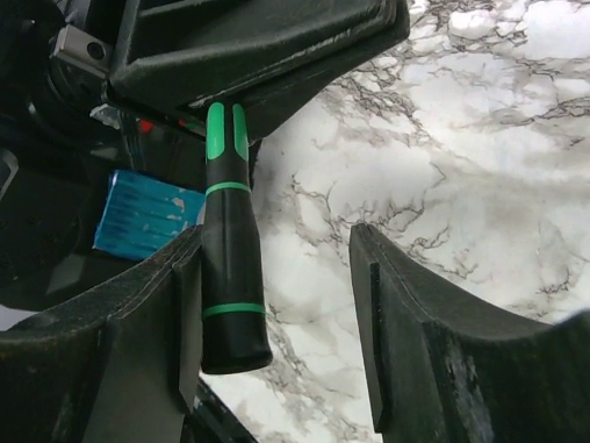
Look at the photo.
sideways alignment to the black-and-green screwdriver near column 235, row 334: 1.0 cm left
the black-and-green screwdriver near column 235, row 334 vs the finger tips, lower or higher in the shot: lower
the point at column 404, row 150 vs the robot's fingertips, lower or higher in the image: higher
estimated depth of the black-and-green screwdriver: 10.9 cm
